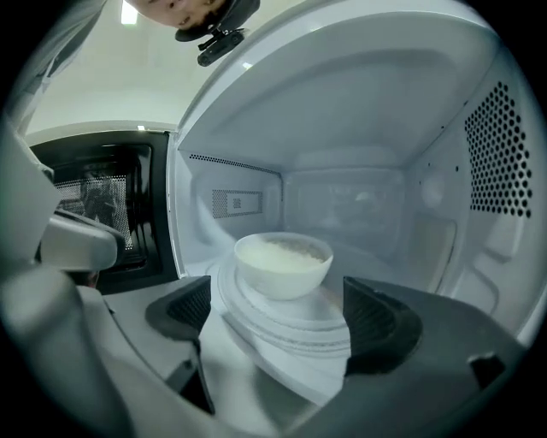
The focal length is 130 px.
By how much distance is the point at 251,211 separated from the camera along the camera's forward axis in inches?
11.41

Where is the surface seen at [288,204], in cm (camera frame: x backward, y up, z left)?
(-33.9, 3.6, -3.9)

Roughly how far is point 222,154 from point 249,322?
21.4 centimetres

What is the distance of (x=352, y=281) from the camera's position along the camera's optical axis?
72mm

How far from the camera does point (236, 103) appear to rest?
0.068m

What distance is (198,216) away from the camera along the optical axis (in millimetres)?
186

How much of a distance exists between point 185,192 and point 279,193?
220mm

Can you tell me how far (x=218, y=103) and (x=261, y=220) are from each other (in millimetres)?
259

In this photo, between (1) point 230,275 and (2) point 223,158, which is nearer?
(1) point 230,275

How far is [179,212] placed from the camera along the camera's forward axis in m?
0.157

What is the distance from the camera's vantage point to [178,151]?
137 millimetres

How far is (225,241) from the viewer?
23.2 centimetres

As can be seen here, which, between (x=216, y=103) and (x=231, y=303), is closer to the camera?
(x=216, y=103)

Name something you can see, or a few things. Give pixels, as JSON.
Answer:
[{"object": "vent grille", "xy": [503, 154]}, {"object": "white round plate", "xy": [294, 334]}]

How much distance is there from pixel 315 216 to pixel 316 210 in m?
0.013

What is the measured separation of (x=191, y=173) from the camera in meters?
0.158

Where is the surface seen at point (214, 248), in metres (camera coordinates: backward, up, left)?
(-0.211, -0.052, 0.103)

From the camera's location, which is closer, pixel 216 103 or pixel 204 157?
pixel 216 103
